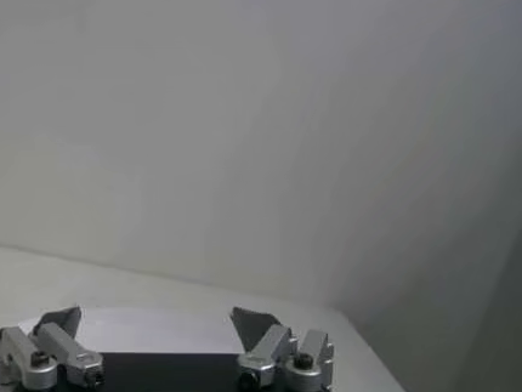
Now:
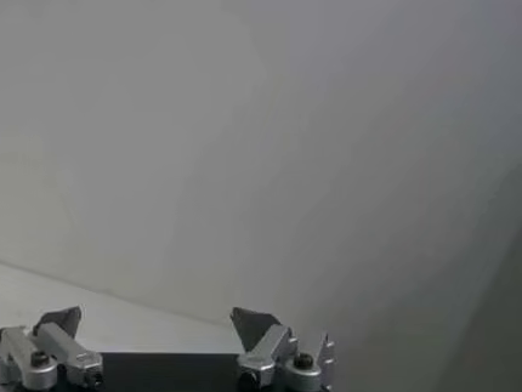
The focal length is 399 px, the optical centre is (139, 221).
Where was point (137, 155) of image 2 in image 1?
[179, 149]
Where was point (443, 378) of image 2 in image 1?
[484, 323]
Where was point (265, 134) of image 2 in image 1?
[293, 116]
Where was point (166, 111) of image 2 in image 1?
[201, 106]
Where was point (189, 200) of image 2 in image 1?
[230, 184]
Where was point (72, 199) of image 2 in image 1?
[124, 194]
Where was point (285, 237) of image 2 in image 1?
[321, 208]
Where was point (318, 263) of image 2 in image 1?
[354, 229]
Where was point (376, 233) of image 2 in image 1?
[406, 195]
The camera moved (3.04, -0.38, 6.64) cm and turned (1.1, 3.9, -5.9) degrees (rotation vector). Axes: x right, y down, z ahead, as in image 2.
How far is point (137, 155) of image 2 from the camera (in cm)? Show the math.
Match in image 1: (179, 149)
Lens distortion: small
Corrected for the turn = (179, 149) rotated by (-1.1, -3.9, 5.9) degrees = (158, 160)
Disparity in x = 158 - 137 = 21 px
Pixels from centre = 158 - 139 = 19 px
Depth = (focal length · move right - pixels from centre · move ahead) / disparity = (399 · 3.04 - 19 · 6.64) / 21 = (1212.96 - 126.16) / 21 = 1086.8 / 21 = 51.8 cm
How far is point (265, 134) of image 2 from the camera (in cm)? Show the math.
Match in image 1: (293, 116)
Lens distortion: small
Corrected for the turn = (293, 116) rotated by (-1.1, -3.9, 5.9) degrees = (271, 141)
Disparity in y = 141 - 134 = 7 px, too small to triangulate
Estimated depth ≈ 49.4 cm
